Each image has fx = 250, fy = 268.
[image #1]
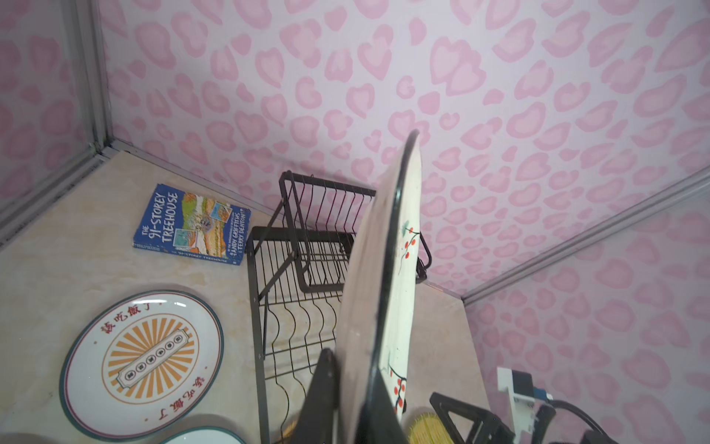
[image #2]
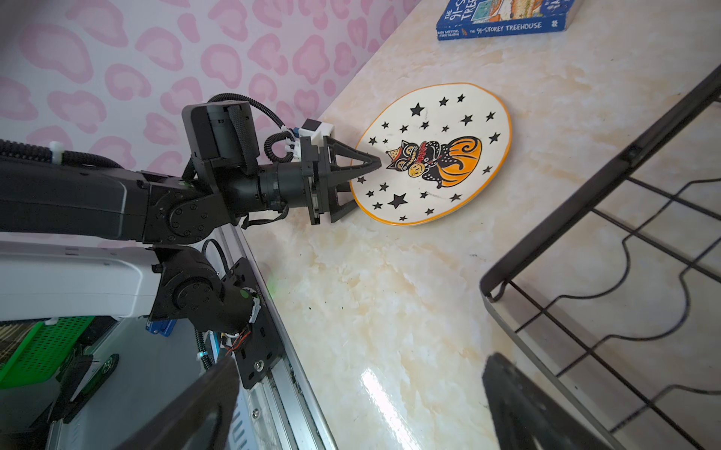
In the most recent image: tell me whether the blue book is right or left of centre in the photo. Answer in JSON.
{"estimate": "right"}
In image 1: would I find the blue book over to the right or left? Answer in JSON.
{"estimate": "left"}
